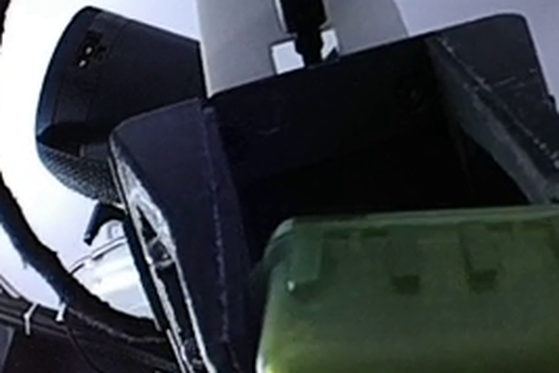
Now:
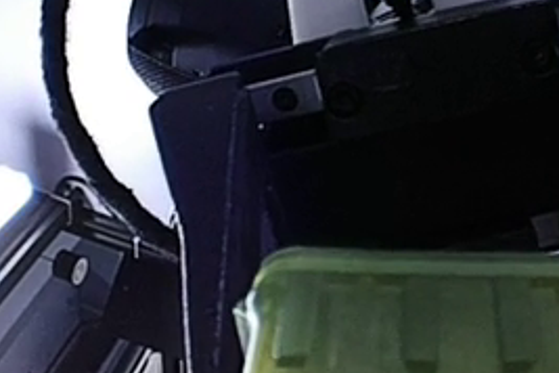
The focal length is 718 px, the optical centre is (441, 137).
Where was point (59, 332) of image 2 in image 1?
out of view
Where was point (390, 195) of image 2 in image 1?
hidden
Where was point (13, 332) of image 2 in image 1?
out of view
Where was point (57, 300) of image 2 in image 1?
out of view
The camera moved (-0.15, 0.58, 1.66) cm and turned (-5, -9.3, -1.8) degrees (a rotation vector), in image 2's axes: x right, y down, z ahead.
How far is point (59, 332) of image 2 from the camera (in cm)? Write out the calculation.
Same point in image 1: out of view, so can't triangulate
Depth ≈ 427.2 cm
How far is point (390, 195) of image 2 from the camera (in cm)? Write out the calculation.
Same point in image 1: hidden, so can't triangulate
Depth ≈ 15.5 cm
